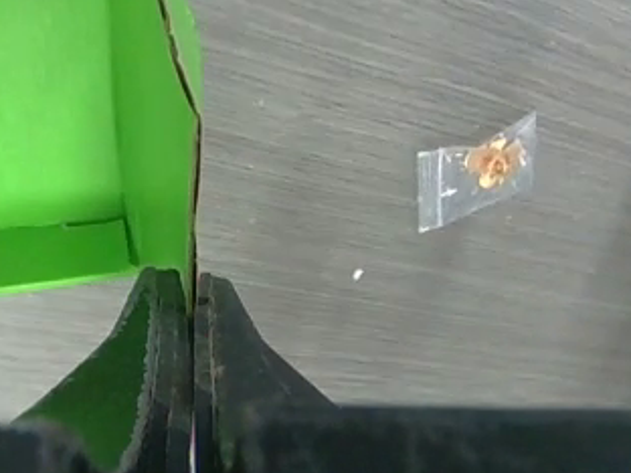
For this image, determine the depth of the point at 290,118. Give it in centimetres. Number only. 31.7
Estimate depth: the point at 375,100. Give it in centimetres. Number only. 33.3
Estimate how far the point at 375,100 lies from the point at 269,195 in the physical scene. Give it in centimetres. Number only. 5.9
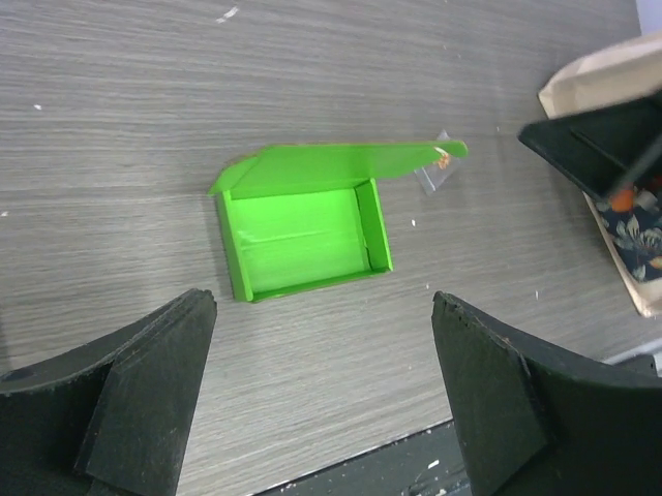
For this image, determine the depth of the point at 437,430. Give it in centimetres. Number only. 37.4
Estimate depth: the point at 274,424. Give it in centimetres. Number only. 30.7
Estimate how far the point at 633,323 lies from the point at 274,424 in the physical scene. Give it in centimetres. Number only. 50.0
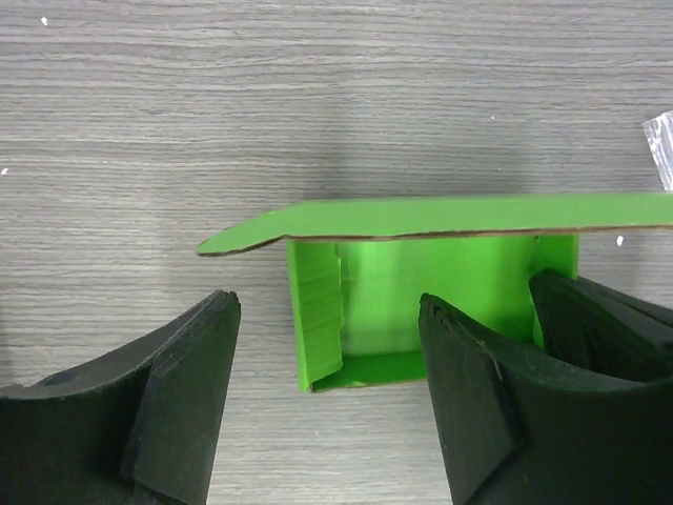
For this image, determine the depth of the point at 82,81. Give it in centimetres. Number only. 19.3
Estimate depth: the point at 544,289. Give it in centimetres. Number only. 19.0
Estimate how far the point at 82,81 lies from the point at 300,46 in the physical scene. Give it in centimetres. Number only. 10.4
